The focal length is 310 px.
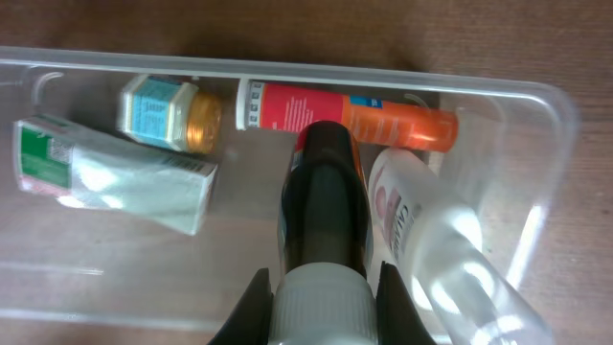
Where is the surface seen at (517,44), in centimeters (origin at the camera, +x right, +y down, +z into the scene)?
(14.0, -8.3, 20.2)

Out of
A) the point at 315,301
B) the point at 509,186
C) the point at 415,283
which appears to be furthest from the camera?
the point at 509,186

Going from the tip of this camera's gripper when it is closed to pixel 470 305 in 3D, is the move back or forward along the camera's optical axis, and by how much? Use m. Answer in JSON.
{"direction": "forward", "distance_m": 0.022}

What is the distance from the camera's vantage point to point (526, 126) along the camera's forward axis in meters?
0.220

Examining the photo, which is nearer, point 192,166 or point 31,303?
point 192,166

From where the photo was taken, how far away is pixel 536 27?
7.80 inches

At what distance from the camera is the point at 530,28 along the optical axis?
0.198 m

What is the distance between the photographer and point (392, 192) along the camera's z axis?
0.176 metres

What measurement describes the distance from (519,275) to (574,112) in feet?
0.460

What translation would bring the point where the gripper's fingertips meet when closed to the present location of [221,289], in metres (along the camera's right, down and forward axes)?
(-0.073, 0.071, 0.182)

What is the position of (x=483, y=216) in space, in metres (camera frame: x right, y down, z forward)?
(0.143, 0.036, 0.246)

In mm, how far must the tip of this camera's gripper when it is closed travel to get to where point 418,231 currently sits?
70

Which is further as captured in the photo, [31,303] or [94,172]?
[31,303]

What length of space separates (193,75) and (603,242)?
0.345 meters

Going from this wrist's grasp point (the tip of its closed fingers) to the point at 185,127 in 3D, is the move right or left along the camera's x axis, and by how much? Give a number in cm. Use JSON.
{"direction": "left", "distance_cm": 7.0}

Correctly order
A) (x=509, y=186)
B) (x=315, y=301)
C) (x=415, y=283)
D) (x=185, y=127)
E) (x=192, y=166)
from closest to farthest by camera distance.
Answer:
(x=315, y=301) → (x=415, y=283) → (x=185, y=127) → (x=192, y=166) → (x=509, y=186)

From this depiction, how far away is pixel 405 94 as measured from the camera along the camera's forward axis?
21.3 centimetres

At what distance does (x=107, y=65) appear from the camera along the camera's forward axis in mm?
208

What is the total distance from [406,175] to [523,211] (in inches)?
5.47

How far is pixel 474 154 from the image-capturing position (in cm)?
22.8

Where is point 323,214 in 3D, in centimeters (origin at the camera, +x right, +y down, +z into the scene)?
(0.6, 1.2, 8.9)

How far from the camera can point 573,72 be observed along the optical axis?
0.680 ft

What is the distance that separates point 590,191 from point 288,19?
259mm

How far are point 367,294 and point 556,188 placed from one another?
243 mm

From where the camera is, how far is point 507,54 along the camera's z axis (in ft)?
0.669

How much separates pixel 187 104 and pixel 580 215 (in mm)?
304

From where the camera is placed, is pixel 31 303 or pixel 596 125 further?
pixel 31 303
